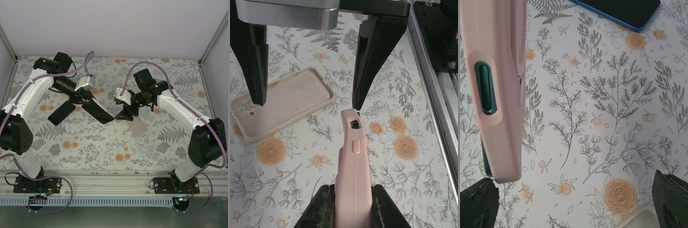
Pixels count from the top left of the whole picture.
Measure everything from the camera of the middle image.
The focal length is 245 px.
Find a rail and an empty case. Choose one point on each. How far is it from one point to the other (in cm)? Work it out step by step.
Rail: at (445, 133), depth ≈ 41.1 cm
Empty case: at (284, 102), depth ≈ 38.0 cm
Gap across the image ≈ 26.8 cm
Depth gap = 41.1 - 38.0 = 3.1 cm
Straight-line distance = √(gap across the image² + depth gap²) = √(26.8² + 3.1²) = 27.0 cm
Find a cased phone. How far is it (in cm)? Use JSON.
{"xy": [353, 162], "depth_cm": 9.3}
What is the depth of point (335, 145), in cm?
36.5
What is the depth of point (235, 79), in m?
0.387
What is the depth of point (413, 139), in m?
0.395
